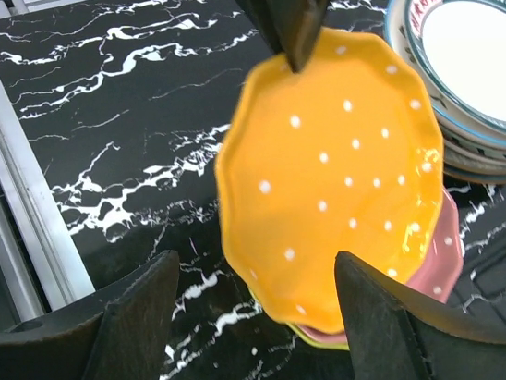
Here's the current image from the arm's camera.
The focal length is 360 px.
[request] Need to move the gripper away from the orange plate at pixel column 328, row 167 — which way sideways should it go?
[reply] left
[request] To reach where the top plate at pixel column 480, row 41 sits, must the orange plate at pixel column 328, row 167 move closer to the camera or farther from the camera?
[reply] farther
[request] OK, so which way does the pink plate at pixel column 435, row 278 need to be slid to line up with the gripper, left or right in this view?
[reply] left
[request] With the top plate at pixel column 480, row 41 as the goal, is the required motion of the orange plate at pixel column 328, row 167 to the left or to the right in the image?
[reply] right
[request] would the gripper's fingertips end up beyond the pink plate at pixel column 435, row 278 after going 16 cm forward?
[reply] yes
